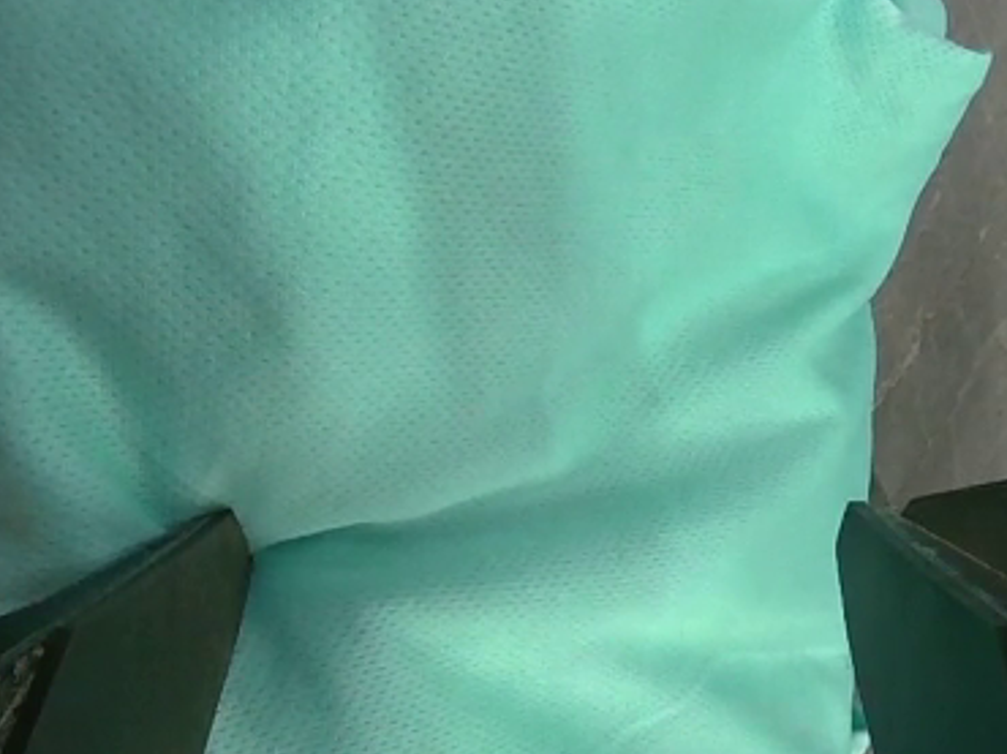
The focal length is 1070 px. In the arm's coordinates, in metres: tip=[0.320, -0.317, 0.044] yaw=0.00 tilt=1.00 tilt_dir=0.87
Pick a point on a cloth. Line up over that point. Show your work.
Cloth: pixel (439, 153)
Spot straight below the gripper: (452, 512)
Error right in the image ≈ -0.012 m
Error up in the image ≈ 0.052 m
Image right, in the arm's axes = (cos(yaw), sin(yaw)) = (cos(0.00), sin(0.00)) = (1.000, 0.000)
Image up, in the arm's axes = (-sin(yaw), cos(yaw)) = (0.000, 1.000)
Move = error right * image right + error up * image up = -0.012 * (1.000, 0.000) + 0.052 * (0.000, 1.000) = (-0.012, 0.052) m
Target = tip + move = (0.320, -0.317) + (-0.012, 0.052) = (0.308, -0.265) m
Distance to move = sqrt((-0.012)^2 + 0.052^2) = 0.053 m
Already lined up (within 0.02 m)? 0.053 >= 0.02, so no
